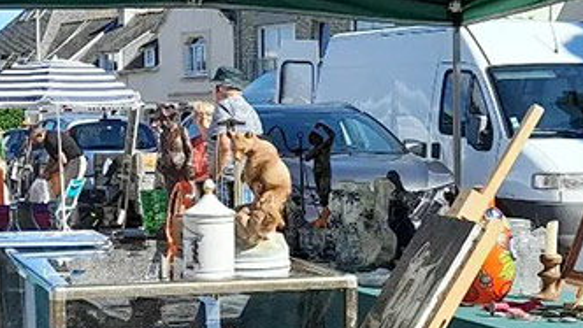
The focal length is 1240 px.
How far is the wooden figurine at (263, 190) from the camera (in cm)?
414.8
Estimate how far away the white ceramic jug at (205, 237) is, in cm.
342.6
